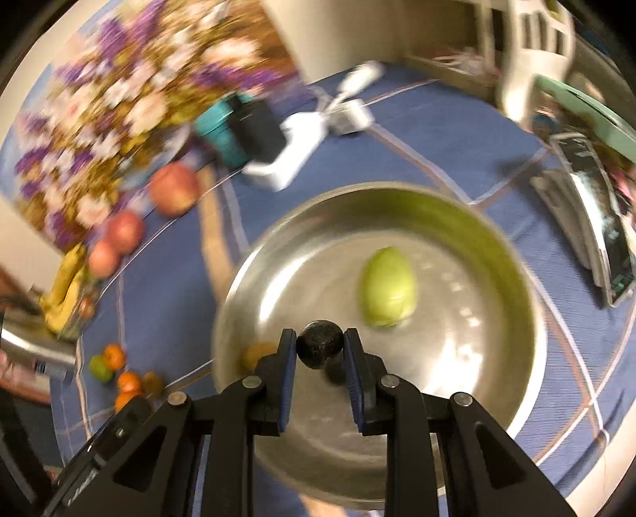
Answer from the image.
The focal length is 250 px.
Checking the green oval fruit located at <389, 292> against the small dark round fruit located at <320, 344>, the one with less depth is the small dark round fruit.
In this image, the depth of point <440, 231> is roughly 0.17 metres.
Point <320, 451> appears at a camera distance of 0.14 metres.
